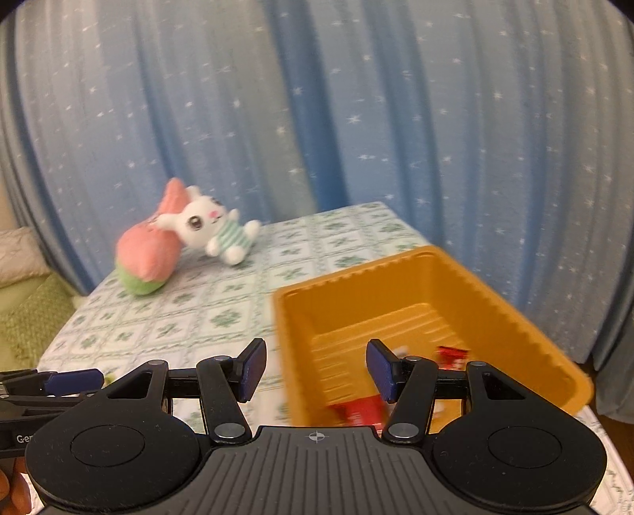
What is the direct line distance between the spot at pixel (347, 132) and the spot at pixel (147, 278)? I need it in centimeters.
56.3
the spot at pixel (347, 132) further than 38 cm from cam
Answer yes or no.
Yes
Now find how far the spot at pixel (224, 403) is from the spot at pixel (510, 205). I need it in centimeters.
81.7
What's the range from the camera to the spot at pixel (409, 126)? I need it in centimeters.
66.5
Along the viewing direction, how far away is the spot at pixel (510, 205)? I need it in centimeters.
64.5
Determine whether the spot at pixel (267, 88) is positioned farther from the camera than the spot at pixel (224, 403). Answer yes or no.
Yes
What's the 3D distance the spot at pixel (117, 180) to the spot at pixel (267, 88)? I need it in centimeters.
62.5
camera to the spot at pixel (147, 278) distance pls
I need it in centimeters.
45.9
